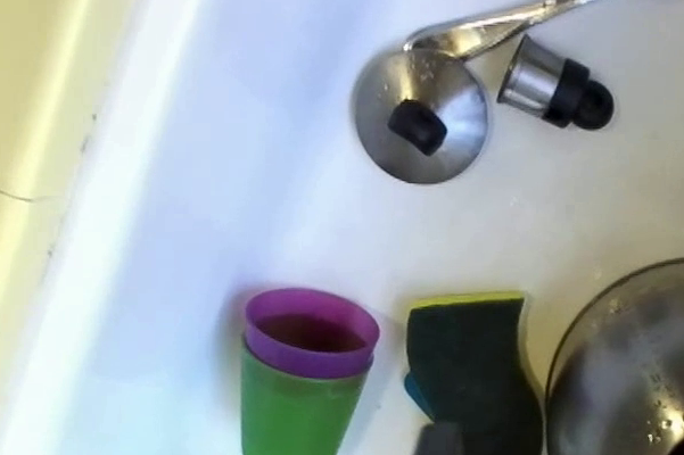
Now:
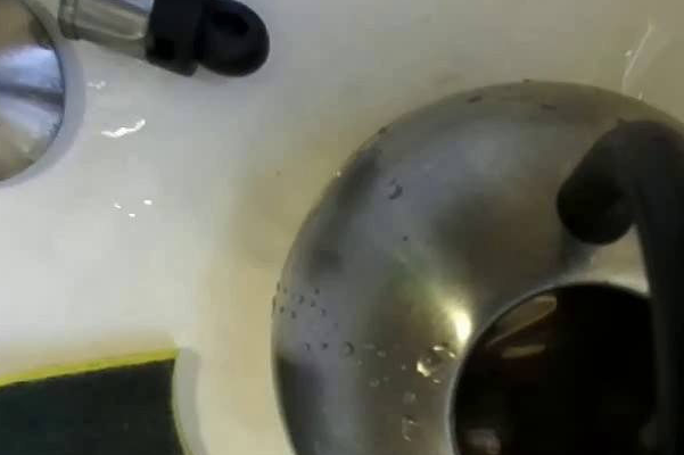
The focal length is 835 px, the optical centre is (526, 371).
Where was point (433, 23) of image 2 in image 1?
out of view
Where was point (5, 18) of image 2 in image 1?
[463, 89]
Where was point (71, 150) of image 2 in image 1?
[480, 165]
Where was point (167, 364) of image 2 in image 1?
[518, 302]
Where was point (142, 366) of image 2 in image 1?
[504, 301]
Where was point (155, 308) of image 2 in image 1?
[512, 266]
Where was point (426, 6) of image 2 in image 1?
out of view
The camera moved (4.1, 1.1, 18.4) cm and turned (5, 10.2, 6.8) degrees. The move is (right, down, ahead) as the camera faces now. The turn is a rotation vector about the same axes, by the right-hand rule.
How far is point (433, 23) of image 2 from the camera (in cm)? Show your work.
Match in image 1: out of view, so can't triangulate
Depth ≈ 32.1 cm
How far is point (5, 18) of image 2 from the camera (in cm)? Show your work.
Match in image 1: (463, 89)
Lens distortion: small
Without the rotation = (463, 89) rotated by (-5, -10.2, -6.8) degrees = (284, 179)
Disparity in x = 284 - 5 = 279 px
Pixels from centre = 284 - 526 = -242 px
Depth = (focal length × move right - pixels from centre × move ahead) / disparity = (835 × 4.1 - (-242) × 18.4) / 279 = (3423.5 - (-4452.8)) / 279 = 7876.3 / 279 = 28.2 cm
